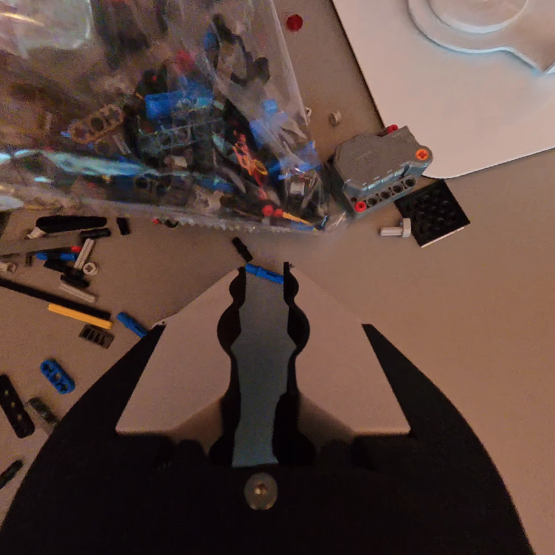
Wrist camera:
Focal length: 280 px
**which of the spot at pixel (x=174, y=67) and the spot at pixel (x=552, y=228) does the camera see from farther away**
The spot at pixel (x=552, y=228)

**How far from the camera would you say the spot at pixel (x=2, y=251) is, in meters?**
0.166 m

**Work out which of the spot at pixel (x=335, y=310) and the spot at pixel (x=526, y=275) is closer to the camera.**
The spot at pixel (x=335, y=310)

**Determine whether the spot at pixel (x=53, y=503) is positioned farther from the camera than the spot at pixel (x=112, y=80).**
No

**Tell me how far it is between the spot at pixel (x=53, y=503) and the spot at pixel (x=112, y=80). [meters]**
0.093 m

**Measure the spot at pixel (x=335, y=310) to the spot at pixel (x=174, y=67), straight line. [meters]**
0.091 m

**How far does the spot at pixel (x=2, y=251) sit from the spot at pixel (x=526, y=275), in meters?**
0.312 m

